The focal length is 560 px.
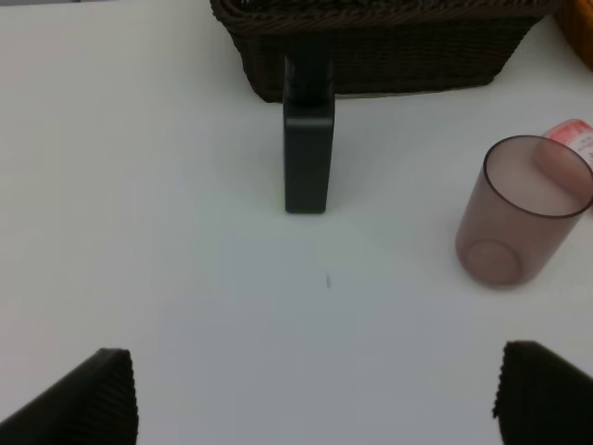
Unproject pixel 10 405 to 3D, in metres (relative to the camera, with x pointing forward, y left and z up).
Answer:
(0.354, 0.182, -0.112)

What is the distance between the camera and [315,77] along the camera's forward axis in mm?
359

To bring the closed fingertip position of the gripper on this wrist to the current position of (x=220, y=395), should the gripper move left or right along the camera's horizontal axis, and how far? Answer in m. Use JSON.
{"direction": "left", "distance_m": 0.056}

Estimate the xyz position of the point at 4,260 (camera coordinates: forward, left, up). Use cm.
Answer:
(41.6, 21.8, -2.5)

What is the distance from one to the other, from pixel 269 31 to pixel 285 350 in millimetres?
245

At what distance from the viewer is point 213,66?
0.55 m

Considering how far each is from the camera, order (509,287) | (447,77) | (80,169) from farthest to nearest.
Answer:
(447,77)
(80,169)
(509,287)

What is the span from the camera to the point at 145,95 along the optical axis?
1.723 ft

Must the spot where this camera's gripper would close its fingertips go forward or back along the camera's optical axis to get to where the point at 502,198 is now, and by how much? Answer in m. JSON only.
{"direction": "forward", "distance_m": 0.219}

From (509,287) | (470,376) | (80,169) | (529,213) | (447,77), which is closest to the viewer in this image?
(529,213)

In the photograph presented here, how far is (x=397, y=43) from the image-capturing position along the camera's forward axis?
47.6 cm

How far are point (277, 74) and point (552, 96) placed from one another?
26.4 cm

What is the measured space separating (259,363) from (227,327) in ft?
0.12

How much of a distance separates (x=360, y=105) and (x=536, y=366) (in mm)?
444

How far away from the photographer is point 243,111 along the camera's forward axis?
517 mm

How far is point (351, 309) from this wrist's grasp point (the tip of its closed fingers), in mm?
279

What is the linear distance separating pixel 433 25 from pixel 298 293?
24.4cm

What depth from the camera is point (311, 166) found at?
1.302 ft

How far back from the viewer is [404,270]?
42.0 centimetres

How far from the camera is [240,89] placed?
53.4cm

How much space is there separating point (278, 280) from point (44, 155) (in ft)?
0.76

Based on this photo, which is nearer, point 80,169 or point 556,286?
point 556,286

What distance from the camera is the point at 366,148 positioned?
0.49m

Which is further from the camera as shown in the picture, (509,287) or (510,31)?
(510,31)

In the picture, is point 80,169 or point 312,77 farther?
point 80,169

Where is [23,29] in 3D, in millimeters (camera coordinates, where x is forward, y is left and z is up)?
(577, 283, 201)

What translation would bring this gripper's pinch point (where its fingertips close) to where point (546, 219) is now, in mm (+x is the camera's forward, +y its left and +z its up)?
(210, -140, 34)
